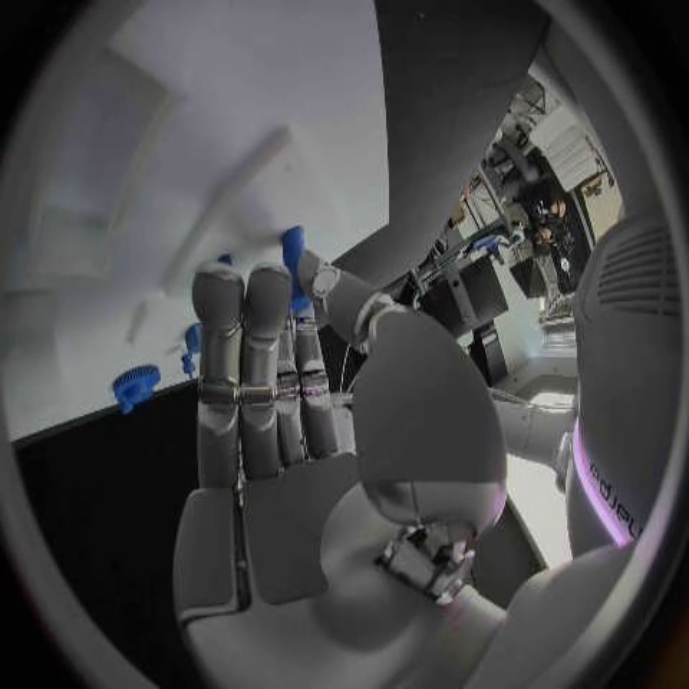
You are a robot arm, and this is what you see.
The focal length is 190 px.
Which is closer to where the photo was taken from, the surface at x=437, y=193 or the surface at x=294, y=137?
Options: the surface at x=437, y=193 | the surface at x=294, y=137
the surface at x=294, y=137
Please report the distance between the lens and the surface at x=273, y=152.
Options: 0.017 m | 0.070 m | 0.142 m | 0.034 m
0.070 m
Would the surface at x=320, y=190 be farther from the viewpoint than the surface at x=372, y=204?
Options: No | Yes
No
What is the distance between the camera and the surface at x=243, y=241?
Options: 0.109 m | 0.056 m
0.109 m
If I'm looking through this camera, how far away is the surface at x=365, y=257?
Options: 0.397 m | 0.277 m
0.277 m
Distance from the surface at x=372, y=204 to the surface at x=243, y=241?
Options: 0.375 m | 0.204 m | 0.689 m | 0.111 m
0.111 m
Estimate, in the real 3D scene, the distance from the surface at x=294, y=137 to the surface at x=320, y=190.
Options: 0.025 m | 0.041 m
0.041 m
